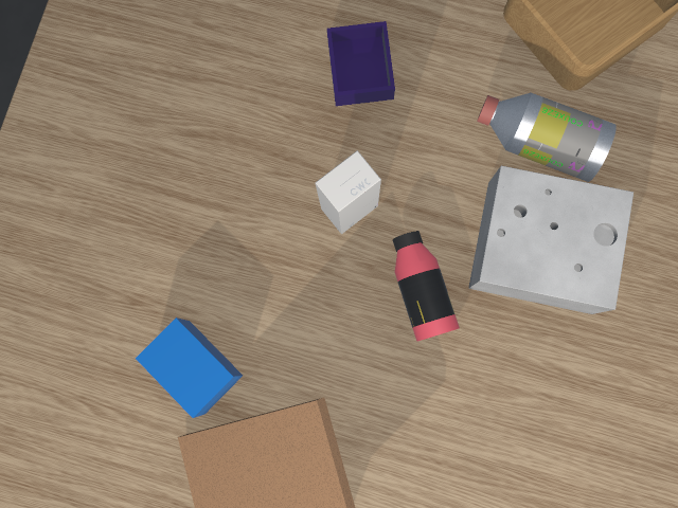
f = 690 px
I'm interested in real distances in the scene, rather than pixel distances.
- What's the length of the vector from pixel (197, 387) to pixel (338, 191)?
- 23.9 cm
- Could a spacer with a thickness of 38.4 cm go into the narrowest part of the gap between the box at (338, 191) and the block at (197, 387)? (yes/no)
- no
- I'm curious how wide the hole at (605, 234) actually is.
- 2.3 cm
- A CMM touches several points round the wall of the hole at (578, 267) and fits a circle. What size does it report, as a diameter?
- 0.9 cm
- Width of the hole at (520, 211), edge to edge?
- 1.3 cm
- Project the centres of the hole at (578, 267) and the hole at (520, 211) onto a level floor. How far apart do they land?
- 7.9 cm
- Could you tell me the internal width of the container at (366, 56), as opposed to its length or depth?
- 5.8 cm
